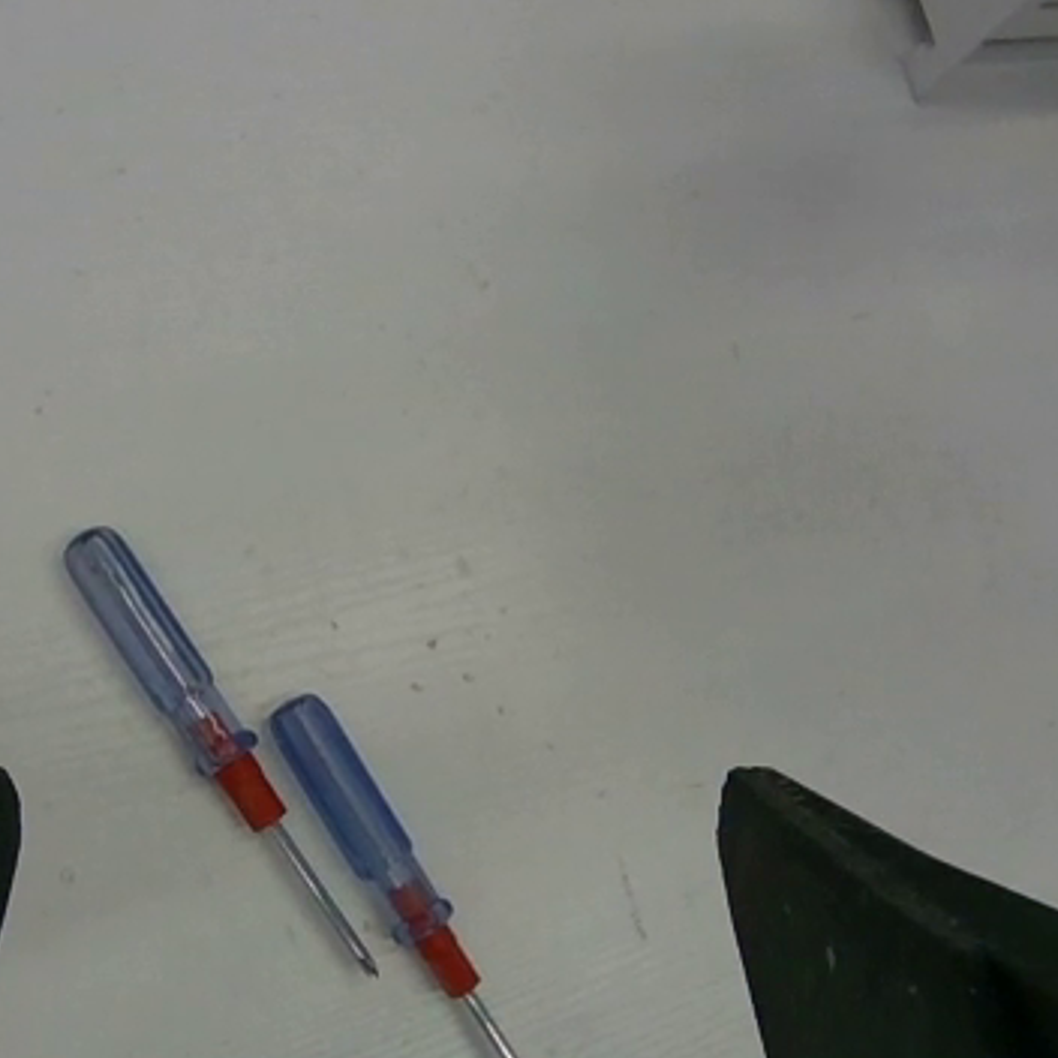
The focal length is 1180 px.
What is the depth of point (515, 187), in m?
0.426
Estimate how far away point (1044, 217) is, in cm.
50.0
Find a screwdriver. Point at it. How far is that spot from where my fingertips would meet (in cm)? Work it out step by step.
Where the fingertips would meet: at (364, 791), depth ≈ 14.9 cm
Screwdriver: at (97, 557), depth ≈ 34.5 cm
Ahead = object depth - fingertip depth = 34.5 - 14.9 = 19.6 cm
Right of the fingertips ≈ -8.6 cm
Down from the fingertips ≈ -4.7 cm
Total distance = sqrt(ahead^2 + right^2 + down^2) = sqrt(19.6^2 + (-8.6)^2 + (-4.7)^2) = 21.9 cm
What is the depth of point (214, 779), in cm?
35.3
